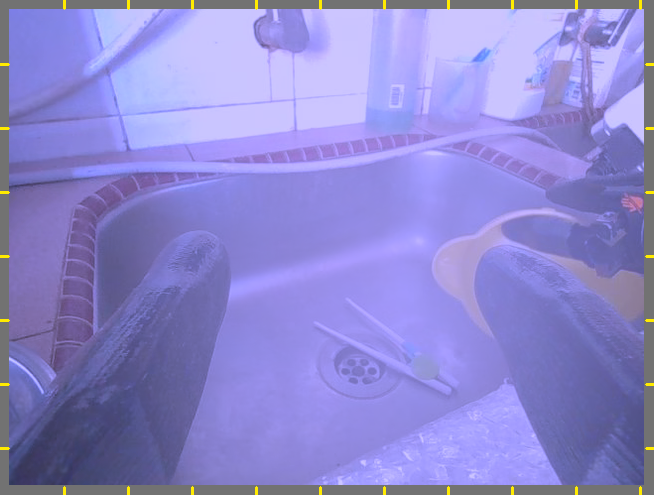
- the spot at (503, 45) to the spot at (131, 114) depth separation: 4.7 in
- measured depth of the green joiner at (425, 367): 15.1 in
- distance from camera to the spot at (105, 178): 14.2 in
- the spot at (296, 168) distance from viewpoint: 16.1 in
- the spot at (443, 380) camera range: 15.1 in
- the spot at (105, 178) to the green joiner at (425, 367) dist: 13.6 in
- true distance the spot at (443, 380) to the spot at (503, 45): 17.2 in
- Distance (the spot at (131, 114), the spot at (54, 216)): 6.1 in
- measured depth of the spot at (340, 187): 17.9 in
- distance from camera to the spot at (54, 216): 11.9 in
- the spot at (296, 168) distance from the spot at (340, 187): 2.6 in
